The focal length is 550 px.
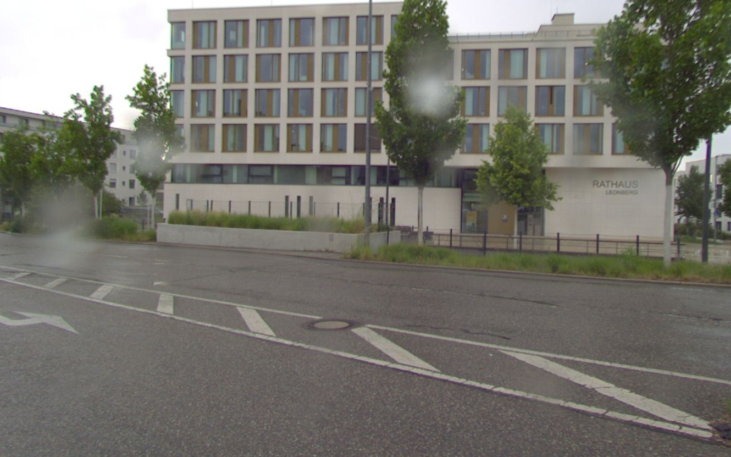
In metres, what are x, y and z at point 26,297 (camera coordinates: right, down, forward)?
(-5.96, 1.18, 9.86)

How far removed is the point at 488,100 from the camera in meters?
48.4

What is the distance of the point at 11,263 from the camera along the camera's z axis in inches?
635

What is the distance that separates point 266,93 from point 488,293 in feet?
150

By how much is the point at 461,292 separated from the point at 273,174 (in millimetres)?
44005

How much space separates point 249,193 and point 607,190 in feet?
108

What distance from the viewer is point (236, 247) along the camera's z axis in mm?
19956

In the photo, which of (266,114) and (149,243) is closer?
(149,243)

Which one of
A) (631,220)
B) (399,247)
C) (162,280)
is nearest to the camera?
(162,280)

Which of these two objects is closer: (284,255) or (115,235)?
(284,255)

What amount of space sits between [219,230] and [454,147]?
9424 millimetres

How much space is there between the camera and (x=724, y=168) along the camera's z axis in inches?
2734

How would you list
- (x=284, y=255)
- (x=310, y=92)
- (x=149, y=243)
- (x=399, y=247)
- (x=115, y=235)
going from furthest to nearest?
1. (x=310, y=92)
2. (x=115, y=235)
3. (x=149, y=243)
4. (x=284, y=255)
5. (x=399, y=247)

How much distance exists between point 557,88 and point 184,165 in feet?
117

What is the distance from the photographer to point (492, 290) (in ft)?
33.5

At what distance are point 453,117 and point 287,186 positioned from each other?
3712cm

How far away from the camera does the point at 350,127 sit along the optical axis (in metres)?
50.5

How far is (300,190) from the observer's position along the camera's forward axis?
170 ft

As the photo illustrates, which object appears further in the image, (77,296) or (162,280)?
(162,280)

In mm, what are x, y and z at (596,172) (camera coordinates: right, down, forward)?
(20550, -4871, 48244)

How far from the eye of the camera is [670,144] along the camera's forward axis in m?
12.9

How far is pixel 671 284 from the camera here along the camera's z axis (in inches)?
426

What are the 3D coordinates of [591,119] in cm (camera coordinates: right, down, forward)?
(1963, -925, 4682)
